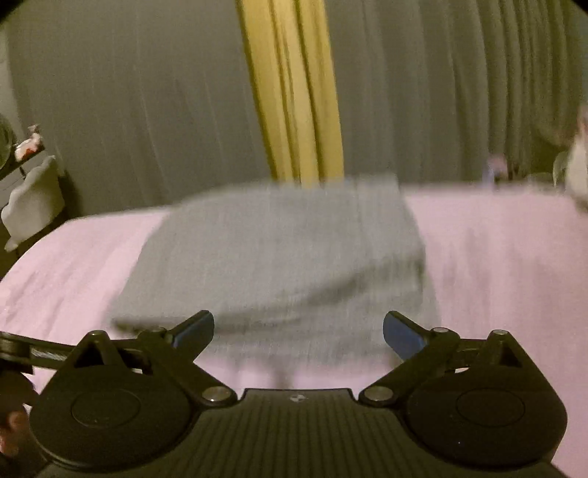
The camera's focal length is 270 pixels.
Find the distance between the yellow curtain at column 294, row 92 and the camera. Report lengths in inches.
40.5 inches

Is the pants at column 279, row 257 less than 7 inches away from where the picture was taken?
Nope

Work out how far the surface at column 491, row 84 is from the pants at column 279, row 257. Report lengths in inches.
56.8 inches

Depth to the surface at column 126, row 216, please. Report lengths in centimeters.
55.4 centimeters

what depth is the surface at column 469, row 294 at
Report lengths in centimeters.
26.5 centimeters

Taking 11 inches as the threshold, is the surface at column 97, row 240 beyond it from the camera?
Yep

